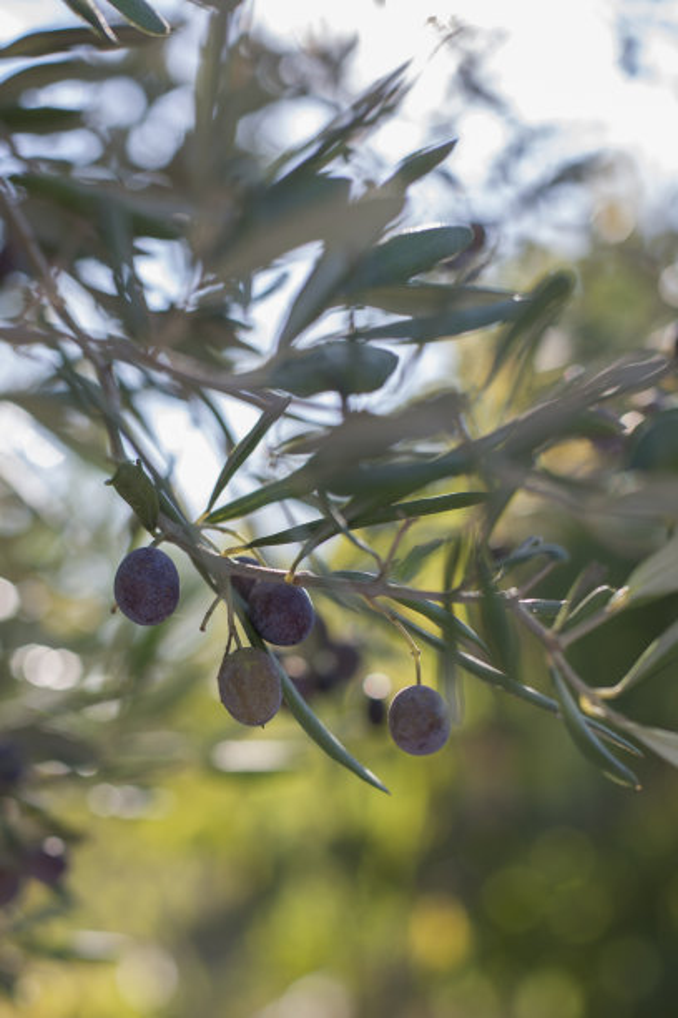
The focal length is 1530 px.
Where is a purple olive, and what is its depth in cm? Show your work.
Pixel: (147, 586)
Edges: (147, 548), (148, 624)
Span in pixels = √((148 - 147)² + (624 - 548)²) = 76 px
Actual span ≈ 1.9 cm
Distance = focal length × actual span / span in pixels = 1530 × 1.9 / 76 = 38.2 cm
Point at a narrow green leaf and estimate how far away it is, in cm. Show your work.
Pixel: (378, 516)
Edges: (248, 544), (486, 494)
Span in pixels = √((486 - 248)² + (544 - 494)²) = 243 px
Actual span ≈ 5.8 cm
Distance = focal length × actual span / span in pixels = 1530 × 5.8 / 243 = 36.5 cm
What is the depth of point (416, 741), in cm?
40.8
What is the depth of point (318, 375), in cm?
36.8
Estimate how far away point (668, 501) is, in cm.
31.6
